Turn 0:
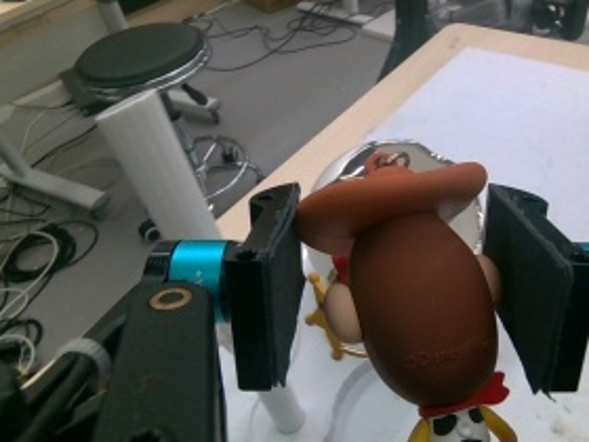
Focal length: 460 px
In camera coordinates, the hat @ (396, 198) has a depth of 9.5 cm.
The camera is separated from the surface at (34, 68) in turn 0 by 164.4 cm.
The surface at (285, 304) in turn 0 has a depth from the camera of 9.3 cm.
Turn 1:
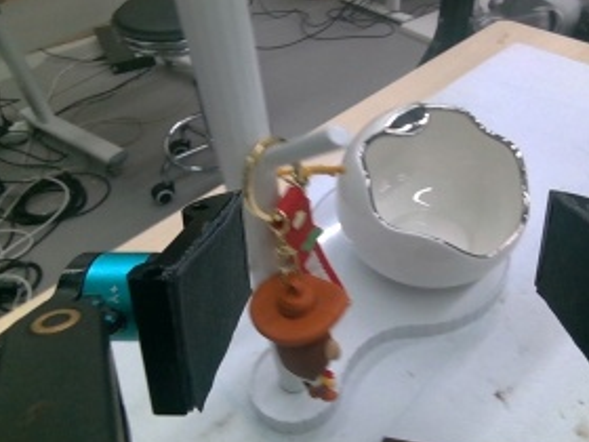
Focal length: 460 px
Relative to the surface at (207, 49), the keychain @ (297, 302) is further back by 4.7 cm.
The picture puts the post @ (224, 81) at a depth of 14.1 cm.
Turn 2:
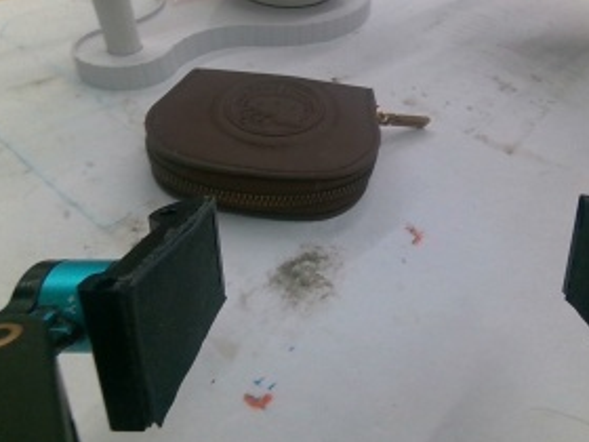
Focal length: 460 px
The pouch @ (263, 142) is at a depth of 20.6 cm.
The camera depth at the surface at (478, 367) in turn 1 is 29.3 cm.
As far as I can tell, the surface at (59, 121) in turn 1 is 162.4 cm from the camera.
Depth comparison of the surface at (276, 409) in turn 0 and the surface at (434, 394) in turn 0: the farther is the surface at (276, 409) in turn 0.
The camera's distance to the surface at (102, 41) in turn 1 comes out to 209.9 cm.
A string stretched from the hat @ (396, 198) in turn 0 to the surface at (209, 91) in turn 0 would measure 199.0 cm.
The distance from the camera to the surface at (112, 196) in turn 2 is 22.2 cm.
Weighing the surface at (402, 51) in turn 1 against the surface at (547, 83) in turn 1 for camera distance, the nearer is the surface at (547, 83) in turn 1.
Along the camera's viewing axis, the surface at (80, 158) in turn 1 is 158.2 cm out.
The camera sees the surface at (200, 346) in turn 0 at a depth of 6.4 cm.
